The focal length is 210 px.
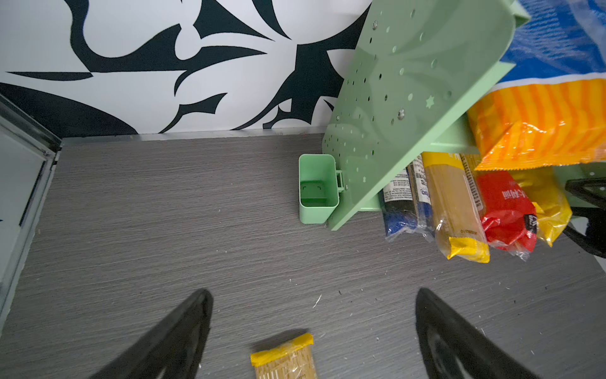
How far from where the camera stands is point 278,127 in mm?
532

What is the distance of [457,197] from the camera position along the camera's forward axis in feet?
1.00

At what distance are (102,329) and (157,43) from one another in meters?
0.40

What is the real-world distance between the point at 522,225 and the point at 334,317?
30.2 centimetres

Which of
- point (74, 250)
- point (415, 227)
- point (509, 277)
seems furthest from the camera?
point (509, 277)

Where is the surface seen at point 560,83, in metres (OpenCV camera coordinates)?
(0.199, -0.073, 0.167)

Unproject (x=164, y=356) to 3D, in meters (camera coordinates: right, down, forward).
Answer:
(-0.051, 0.057, 0.073)

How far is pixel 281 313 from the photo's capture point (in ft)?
1.14

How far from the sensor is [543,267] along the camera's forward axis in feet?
1.52

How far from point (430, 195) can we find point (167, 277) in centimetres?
42.8

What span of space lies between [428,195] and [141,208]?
0.48 metres

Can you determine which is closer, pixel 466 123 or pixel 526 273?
pixel 466 123

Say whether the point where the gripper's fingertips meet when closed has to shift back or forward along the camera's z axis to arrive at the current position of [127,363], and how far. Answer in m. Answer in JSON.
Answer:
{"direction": "back", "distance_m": 0.031}

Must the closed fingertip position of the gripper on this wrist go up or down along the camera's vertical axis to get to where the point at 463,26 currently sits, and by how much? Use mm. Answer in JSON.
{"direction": "up", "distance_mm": 142}

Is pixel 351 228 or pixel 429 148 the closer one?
pixel 429 148

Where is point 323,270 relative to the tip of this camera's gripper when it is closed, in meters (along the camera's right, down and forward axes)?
(0.024, 0.102, 0.292)

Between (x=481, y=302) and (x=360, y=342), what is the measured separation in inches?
10.12

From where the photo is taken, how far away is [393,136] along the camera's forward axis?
205 mm

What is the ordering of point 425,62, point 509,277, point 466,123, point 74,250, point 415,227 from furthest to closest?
point 509,277, point 74,250, point 415,227, point 466,123, point 425,62

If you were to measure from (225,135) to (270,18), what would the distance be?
0.822 ft

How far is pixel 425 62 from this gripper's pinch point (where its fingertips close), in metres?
0.18

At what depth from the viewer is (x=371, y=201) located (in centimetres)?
31.8

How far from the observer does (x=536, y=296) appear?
0.43m

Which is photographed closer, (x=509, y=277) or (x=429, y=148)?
(x=429, y=148)

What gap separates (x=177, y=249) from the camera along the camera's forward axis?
362 millimetres

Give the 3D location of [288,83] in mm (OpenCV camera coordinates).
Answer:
(-46, -189, 438)

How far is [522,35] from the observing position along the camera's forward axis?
0.611 ft
